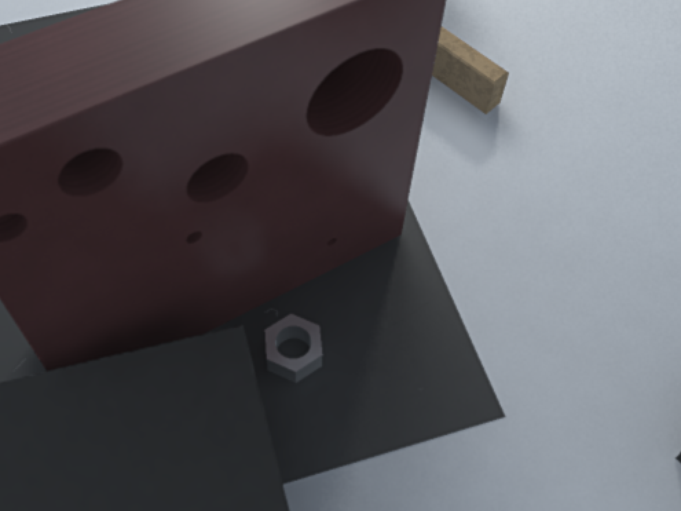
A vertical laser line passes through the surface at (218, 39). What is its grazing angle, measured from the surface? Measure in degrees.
90

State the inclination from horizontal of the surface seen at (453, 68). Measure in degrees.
90

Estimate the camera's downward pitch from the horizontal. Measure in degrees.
59

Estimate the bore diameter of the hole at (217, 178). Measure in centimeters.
1.9

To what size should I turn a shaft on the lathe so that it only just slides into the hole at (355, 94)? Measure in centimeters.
3.2

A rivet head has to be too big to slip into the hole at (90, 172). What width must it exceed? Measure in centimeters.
1.7

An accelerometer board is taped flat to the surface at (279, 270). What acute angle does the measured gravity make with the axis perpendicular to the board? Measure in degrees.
90

